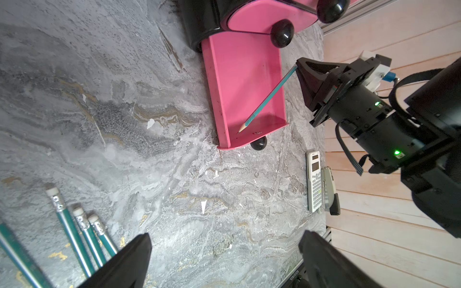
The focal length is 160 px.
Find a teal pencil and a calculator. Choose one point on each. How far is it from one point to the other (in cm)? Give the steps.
Teal pencil: at (267, 99), depth ~ 25.5 cm
Calculator: at (313, 181), depth ~ 48.6 cm
Difference in the image plane ~ 26.3 cm
Depth difference = 48.6 - 25.5 = 23.1 cm
Straight-line distance = sqrt(difference in the image plane**2 + depth difference**2) = sqrt(26.3**2 + 23.1**2) = 35.0 cm
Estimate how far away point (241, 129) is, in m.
0.27
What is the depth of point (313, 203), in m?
0.48
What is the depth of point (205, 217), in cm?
24.0
